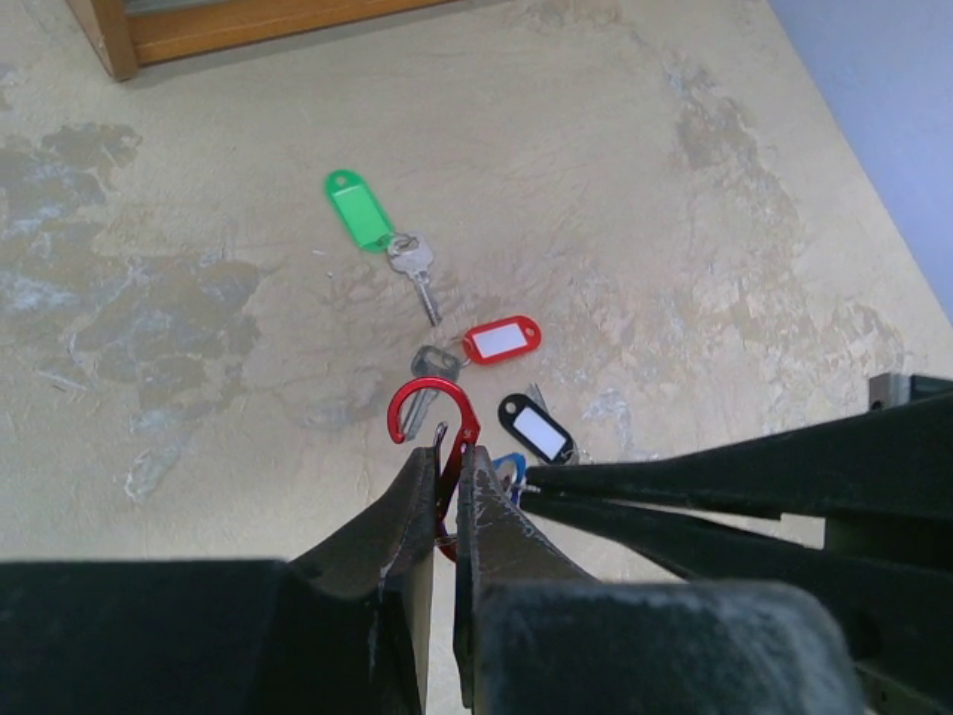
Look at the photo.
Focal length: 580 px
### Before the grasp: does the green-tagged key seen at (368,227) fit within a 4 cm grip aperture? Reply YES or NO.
YES

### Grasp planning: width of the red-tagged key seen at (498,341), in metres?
I'd say 0.021 m.

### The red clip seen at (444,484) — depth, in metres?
That's 0.116 m.

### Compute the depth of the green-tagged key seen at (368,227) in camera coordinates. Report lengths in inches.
I'd say 11.9 in.

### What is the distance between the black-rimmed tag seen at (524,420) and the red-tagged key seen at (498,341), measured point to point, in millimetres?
I get 45 mm.

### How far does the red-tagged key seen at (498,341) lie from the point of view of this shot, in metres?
It's about 0.314 m away.

